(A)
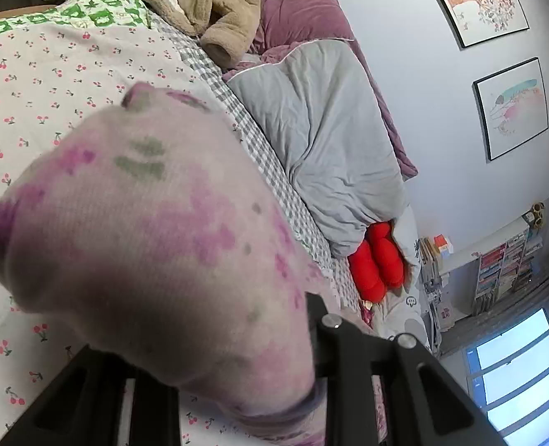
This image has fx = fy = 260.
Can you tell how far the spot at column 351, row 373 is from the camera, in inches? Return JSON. {"value_in": 2.3}
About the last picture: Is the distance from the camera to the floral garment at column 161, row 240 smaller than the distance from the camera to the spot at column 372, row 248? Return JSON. {"value": true}
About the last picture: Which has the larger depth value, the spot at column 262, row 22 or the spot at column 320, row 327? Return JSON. {"value": "spot at column 262, row 22"}
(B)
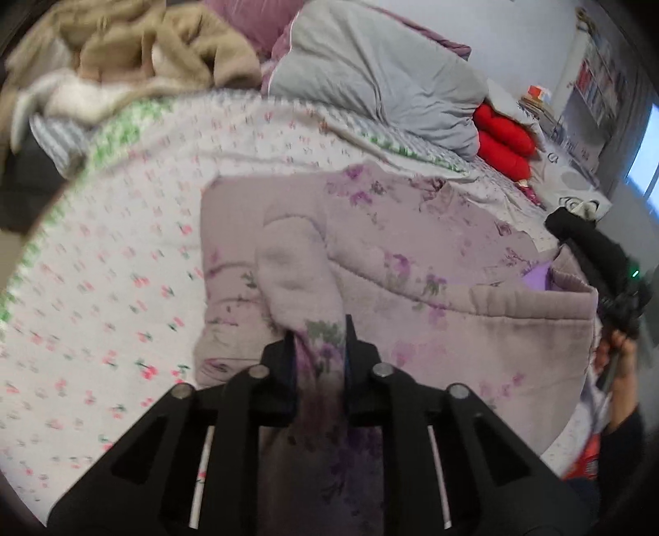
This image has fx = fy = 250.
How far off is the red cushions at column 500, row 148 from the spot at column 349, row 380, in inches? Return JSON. {"value_in": 44.3}
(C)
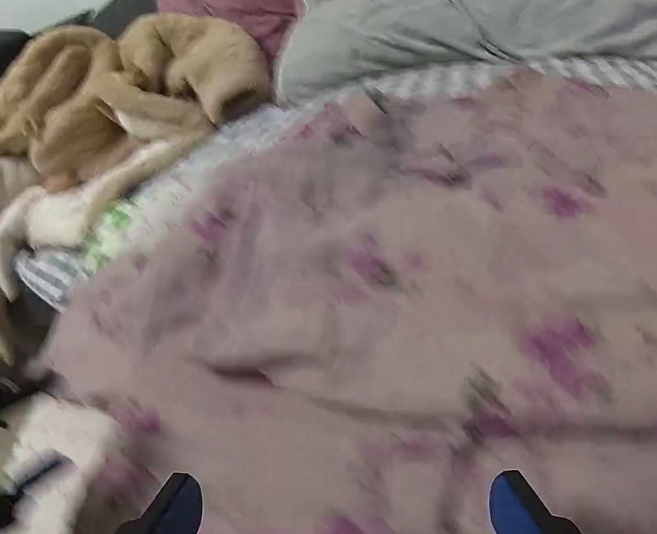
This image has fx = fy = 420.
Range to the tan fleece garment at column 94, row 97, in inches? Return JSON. {"value_in": 28.4}
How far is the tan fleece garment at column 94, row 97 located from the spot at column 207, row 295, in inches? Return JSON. {"value_in": 27.0}
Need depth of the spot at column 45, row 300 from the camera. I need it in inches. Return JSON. {"value_in": 27.0}
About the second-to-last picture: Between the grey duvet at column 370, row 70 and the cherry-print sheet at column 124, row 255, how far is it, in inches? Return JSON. {"value_in": 29.1}
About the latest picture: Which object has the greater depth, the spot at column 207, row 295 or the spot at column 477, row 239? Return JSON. {"value": "spot at column 207, row 295"}
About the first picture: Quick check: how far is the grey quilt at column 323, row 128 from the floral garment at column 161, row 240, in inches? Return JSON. {"value_in": 30.1}
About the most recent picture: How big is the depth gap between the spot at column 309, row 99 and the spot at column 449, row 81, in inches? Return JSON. {"value_in": 5.7}
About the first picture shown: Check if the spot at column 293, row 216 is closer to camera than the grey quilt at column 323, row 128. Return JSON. {"value": true}
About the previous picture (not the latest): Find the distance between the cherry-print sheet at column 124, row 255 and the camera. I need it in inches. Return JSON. {"value_in": 8.0}
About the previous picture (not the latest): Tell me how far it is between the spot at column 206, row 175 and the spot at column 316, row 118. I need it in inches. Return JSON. {"value_in": 8.5}
